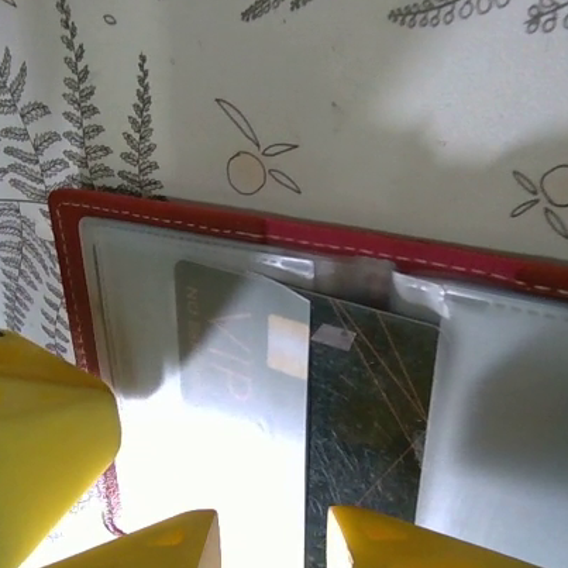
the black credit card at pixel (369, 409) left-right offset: right: 17 mm
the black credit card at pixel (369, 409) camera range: 99 mm
